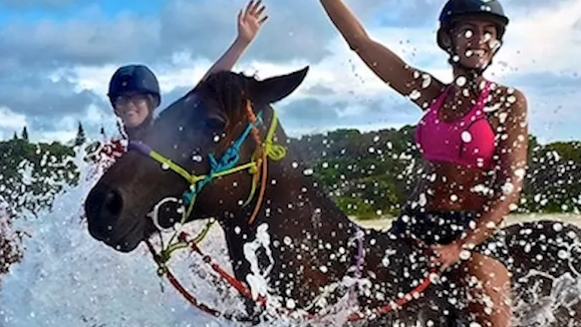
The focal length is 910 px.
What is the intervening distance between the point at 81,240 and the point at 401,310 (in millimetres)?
2144

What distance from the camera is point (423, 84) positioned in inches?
183

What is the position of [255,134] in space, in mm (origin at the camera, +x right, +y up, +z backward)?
(-152, 121, -3905)

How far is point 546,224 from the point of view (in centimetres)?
476

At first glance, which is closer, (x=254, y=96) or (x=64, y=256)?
(x=254, y=96)

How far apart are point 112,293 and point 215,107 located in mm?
1970

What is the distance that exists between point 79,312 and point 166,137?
2.04m

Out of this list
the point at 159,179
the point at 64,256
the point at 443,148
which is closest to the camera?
the point at 159,179

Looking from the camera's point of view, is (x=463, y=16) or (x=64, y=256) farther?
(x=64, y=256)

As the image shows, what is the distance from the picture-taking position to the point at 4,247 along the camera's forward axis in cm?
669

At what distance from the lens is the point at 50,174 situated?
793 centimetres

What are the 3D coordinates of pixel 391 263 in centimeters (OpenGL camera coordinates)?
(45, -45, -420)

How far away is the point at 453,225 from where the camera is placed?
421cm

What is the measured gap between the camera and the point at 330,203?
4.20 metres

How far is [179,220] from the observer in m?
3.79

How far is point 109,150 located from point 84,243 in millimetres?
601

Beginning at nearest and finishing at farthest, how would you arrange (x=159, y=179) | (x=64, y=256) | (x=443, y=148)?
1. (x=159, y=179)
2. (x=443, y=148)
3. (x=64, y=256)

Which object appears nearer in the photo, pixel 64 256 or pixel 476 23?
pixel 476 23

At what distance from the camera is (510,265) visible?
459 centimetres

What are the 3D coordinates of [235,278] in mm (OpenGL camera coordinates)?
(-241, -499, -3965)

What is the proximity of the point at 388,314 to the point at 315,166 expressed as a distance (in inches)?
30.2

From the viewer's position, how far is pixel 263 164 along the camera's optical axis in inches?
155

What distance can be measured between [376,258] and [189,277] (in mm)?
1656
